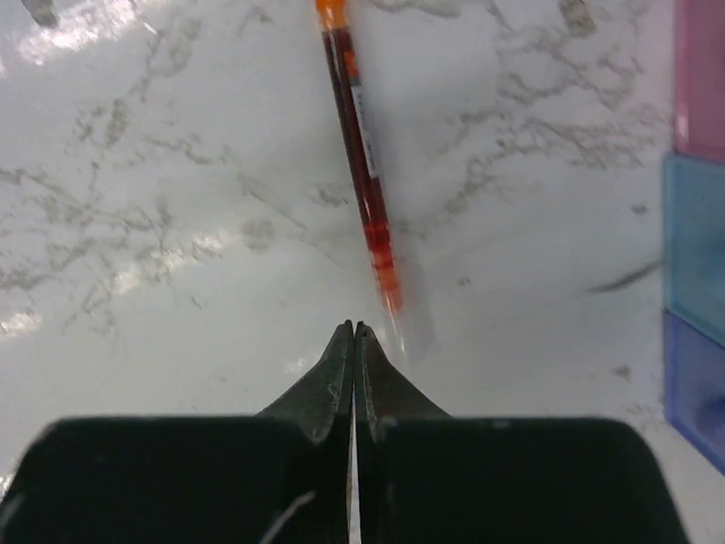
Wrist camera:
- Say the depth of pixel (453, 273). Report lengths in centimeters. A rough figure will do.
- The depth is 18 cm.
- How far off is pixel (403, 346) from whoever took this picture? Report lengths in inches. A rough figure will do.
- Looks like 8 in.
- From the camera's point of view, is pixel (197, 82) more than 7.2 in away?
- No.
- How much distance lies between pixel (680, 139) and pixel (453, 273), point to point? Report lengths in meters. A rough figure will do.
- Close to 0.10 m.
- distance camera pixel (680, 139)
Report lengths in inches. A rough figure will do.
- Roughly 7 in from the viewpoint.
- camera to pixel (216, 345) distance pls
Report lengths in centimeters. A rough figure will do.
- Roughly 18 cm from the viewpoint.
